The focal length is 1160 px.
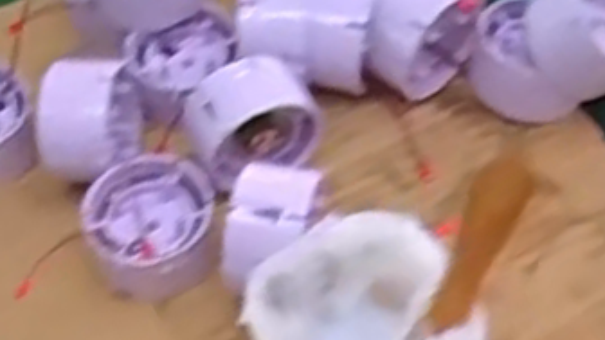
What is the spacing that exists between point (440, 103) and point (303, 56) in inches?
2.35

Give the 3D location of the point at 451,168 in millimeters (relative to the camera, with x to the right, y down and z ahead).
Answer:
(58, -1, 453)

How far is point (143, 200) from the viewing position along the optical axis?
16.65 inches

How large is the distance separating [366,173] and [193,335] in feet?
0.302

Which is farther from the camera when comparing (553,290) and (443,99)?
(443,99)

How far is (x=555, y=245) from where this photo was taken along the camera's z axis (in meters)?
0.429

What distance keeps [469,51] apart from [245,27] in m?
0.095

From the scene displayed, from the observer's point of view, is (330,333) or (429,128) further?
(429,128)

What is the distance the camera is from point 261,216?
386 millimetres

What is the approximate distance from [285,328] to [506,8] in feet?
0.562

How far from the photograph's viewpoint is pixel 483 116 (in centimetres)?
46.1

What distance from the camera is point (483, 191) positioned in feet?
1.015

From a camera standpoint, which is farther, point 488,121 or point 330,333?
point 488,121

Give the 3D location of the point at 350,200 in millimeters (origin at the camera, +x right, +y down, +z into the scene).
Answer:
(18, 11, 437)

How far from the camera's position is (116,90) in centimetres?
43.1

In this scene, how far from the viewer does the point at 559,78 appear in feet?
1.443

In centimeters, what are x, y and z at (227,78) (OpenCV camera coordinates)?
(-2.7, -3.4, 42.1)

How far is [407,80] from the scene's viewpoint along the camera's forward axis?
0.448m

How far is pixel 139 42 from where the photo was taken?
18.24 inches

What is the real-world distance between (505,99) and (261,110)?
3.98 inches

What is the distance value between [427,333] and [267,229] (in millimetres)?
71
